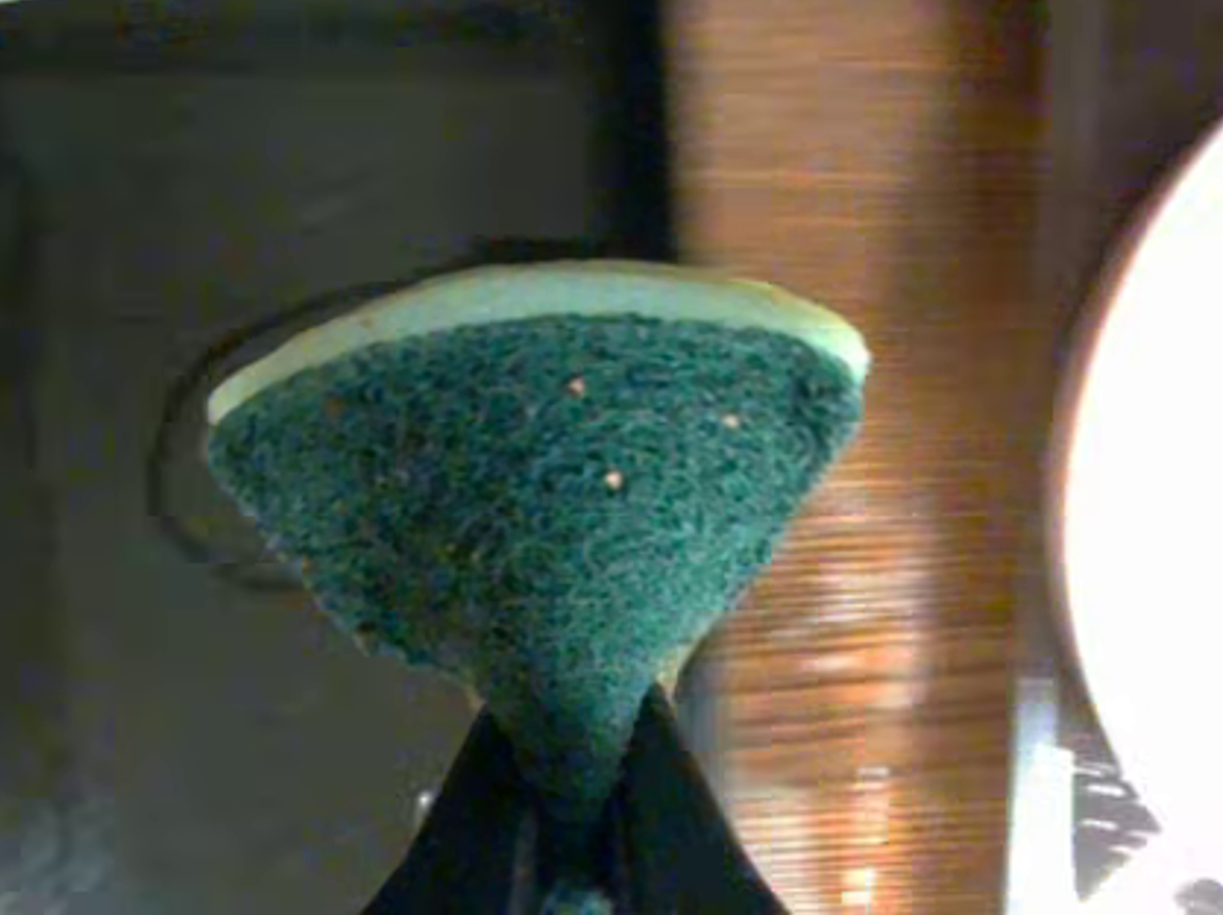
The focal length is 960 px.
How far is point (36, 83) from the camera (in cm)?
17.1
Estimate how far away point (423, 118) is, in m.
0.176
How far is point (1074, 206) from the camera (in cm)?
18.8
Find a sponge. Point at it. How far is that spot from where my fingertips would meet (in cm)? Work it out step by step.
Where the fingertips would meet: at (578, 725), depth ~ 9.5 cm
Sponge: at (529, 450), depth ~ 7.7 cm
Forward = object depth - fingertip depth = 7.7 - 9.5 = -1.8 cm
Right of the fingertips ~ -0.4 cm
Down from the fingertips ~ -2.9 cm
Distance = sqrt(forward**2 + right**2 + down**2) = sqrt((-1.8)**2 + (-0.4)**2 + (-2.9)**2) = 3.4 cm
